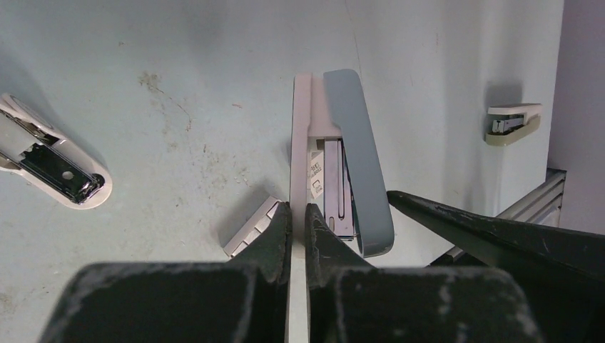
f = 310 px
Operator: From where this photo was taken, how far away is the stapler located at (357, 157)?
A: 268mm
B: 821mm
C: 153mm
D: 469mm
Robot: C
Operator: Depth-wise, which is further back, the spot at pixel (436, 71) or the spot at pixel (475, 203)?
A: the spot at pixel (436, 71)
B: the spot at pixel (475, 203)
Robot: B
Operator: Let me know the depth of the staples located at (251, 227).
A: 60mm
B: 117mm
C: 227mm
Robot: C
Operator: What is the depth value of the spot at pixel (428, 133)?
A: 342mm
B: 2543mm
C: 1302mm
D: 667mm
Robot: A
